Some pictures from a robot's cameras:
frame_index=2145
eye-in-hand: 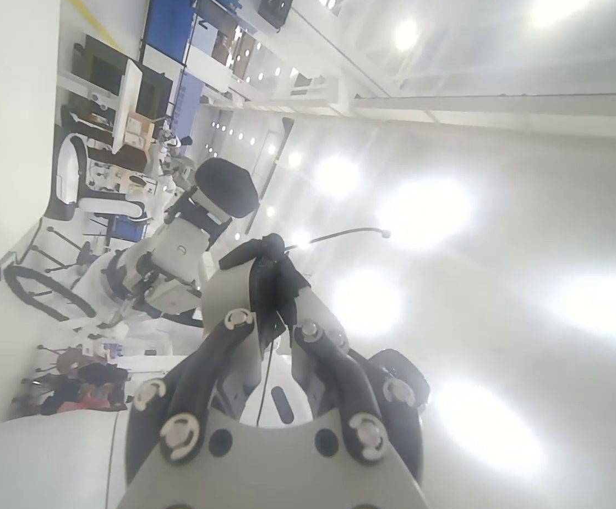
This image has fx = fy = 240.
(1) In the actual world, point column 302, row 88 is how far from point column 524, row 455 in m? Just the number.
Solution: 7.11
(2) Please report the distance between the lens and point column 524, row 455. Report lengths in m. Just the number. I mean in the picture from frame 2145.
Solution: 2.78
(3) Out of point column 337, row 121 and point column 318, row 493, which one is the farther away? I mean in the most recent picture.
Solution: point column 337, row 121
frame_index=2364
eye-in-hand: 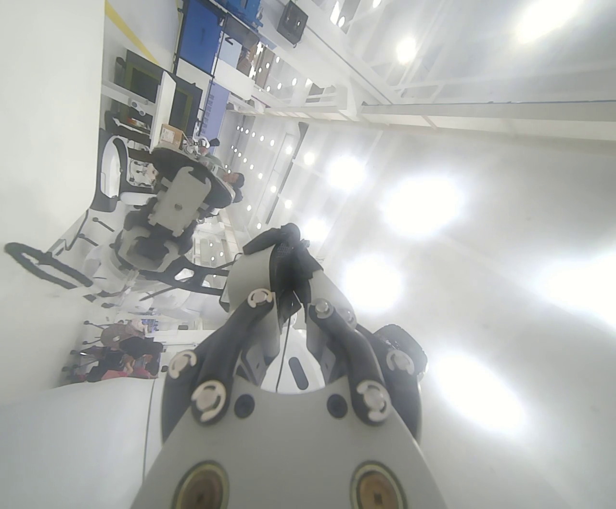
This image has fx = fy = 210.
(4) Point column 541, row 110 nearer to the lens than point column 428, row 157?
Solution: yes
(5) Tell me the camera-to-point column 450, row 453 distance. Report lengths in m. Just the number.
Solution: 2.89
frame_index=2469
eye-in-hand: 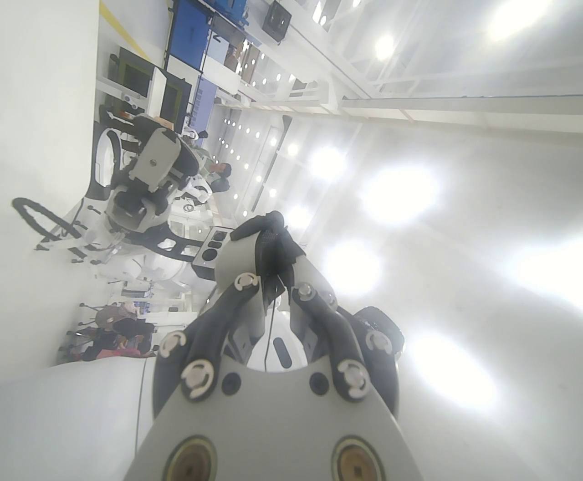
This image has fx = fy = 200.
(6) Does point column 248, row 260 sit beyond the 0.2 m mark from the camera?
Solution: no
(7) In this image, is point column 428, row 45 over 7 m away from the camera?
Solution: no
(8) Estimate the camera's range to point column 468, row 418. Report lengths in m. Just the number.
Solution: 2.65
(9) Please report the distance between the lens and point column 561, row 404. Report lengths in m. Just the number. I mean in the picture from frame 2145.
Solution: 2.74
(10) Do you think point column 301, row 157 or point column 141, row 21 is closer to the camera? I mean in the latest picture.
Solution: point column 141, row 21
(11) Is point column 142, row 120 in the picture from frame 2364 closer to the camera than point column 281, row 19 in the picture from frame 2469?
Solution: yes
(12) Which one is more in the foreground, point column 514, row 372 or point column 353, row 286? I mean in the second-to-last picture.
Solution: point column 514, row 372
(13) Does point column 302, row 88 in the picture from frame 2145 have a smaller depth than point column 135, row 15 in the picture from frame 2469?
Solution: no
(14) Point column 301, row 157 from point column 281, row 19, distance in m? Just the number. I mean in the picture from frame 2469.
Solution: 2.79
